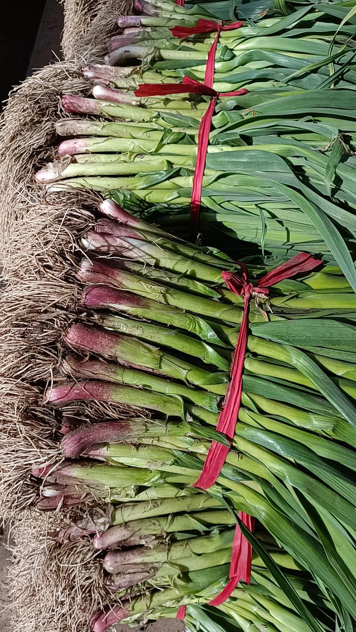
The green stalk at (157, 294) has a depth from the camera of 529 mm.
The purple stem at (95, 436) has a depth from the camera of 511 mm.
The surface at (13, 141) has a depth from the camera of 649 mm.
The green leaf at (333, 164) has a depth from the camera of 524 mm.
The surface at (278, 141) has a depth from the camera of 565 mm.
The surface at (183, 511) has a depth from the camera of 575 mm.
